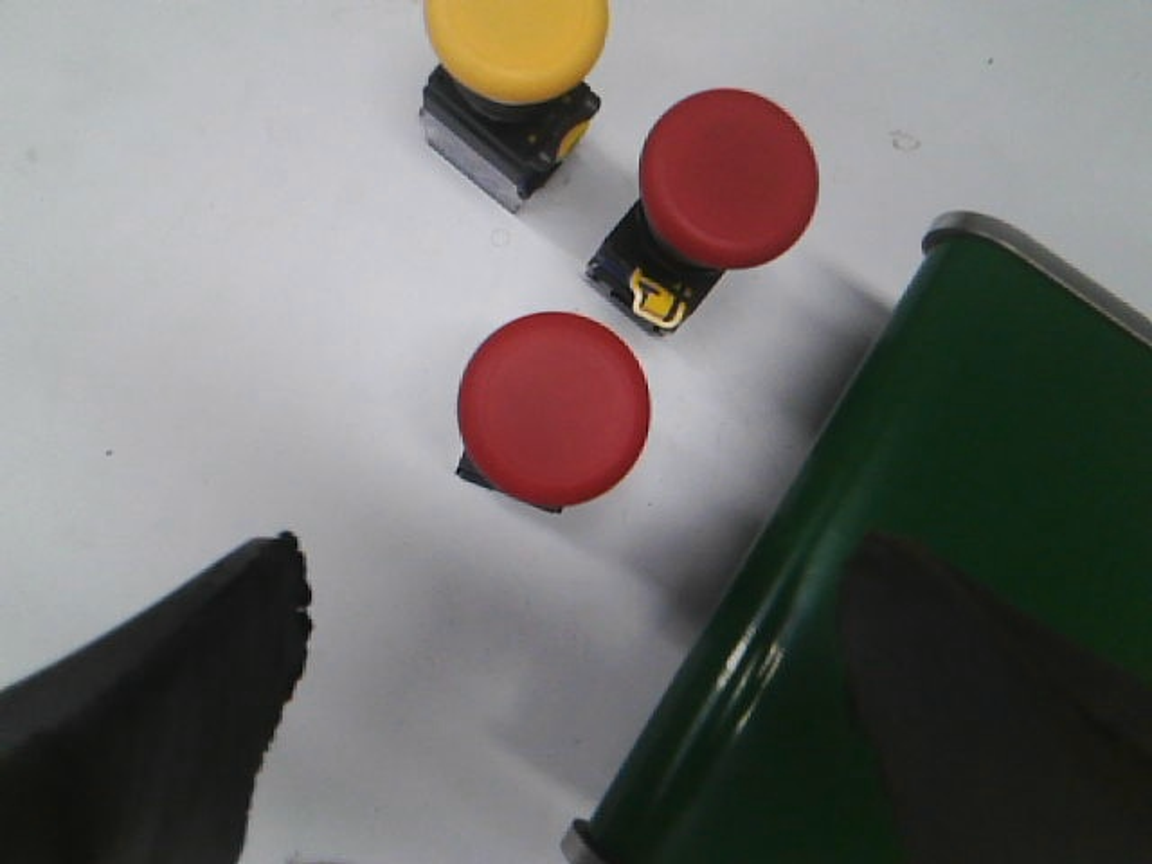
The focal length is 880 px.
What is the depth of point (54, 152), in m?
0.24
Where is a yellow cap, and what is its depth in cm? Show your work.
Pixel: (517, 53)
Edge pixels: (436, 52), (600, 52)
Size in pixels = 600 - 436 = 164 px
Physical size ≈ 3.4 cm
Distance = focal length · physical size / size in pixels = 880 · 3.4 / 164 = 18.2 cm
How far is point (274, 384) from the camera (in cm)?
23.8
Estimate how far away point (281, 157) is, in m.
0.25
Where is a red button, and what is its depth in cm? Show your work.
Pixel: (729, 179)
Edge pixels: (641, 180), (818, 180)
Size in pixels = 818 - 641 = 177 px
Physical size ≈ 3.7 cm
Distance = focal length · physical size / size in pixels = 880 · 3.7 / 177 = 18.4 cm
